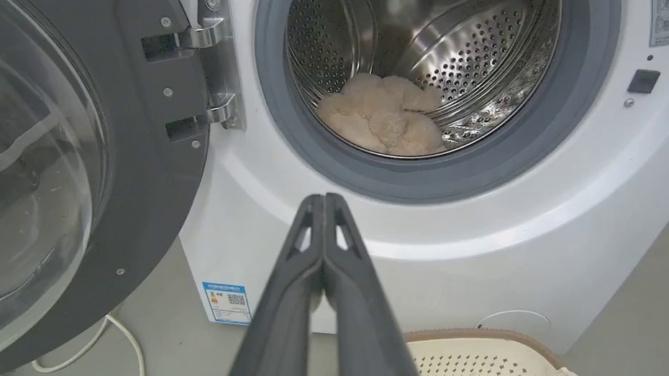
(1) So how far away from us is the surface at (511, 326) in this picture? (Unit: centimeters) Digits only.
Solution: 53.1
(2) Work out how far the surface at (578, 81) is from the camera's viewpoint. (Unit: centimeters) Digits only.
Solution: 32.7
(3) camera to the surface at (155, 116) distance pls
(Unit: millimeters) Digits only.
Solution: 303
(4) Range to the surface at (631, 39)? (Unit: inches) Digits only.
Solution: 11.9
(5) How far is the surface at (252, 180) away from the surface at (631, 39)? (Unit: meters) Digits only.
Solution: 0.412
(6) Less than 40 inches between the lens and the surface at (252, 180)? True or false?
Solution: true
